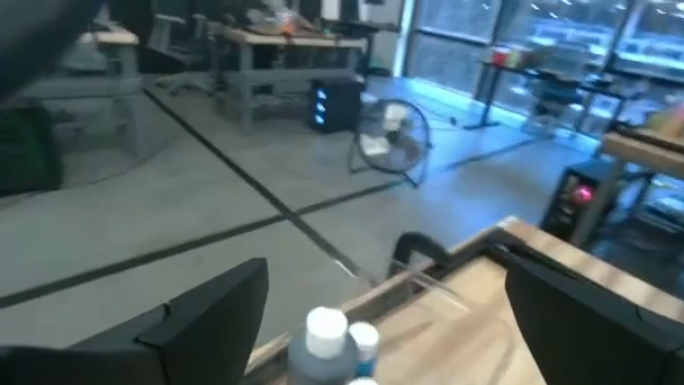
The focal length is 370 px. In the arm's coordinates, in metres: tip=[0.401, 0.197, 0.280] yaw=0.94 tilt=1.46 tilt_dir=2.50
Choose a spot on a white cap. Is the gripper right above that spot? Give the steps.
White cap: at (326, 321)
Spot straight below the gripper: below the picture
Gap right in the picture: about -0.018 m
Gap up in the picture: about 0.096 m
Picture right, in the arm's axes = (cos(yaw), sin(yaw)) = (cos(0.94), sin(0.94)) = (0.590, 0.808)
Picture up, in the arm's axes = (-sin(yaw), cos(yaw)) = (-0.808, 0.590)
Move = gap right * picture right + gap up * picture up = -0.018 * (0.590, 0.808) + 0.096 * (-0.808, 0.590) = (-0.088, 0.042) m
New position = tip + move = (0.401, 0.197) + (-0.088, 0.042) = (0.313, 0.239) m
Length of the move = sqrt((-0.088)^2 + 0.042^2) = 0.098 m
Lined up (within 0.02 m)? 0.098 >= 0.02, so no
